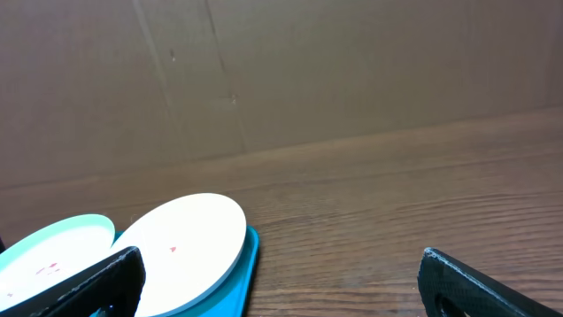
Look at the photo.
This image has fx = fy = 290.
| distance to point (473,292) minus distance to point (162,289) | -25.0 centimetres |
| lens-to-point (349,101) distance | 56.3 centimetres |
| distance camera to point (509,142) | 46.1 centimetres |
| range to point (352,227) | 36.6 centimetres |
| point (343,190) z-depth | 44.0 centimetres |
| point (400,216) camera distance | 36.5 centimetres |
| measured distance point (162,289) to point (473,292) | 32.8 centimetres |
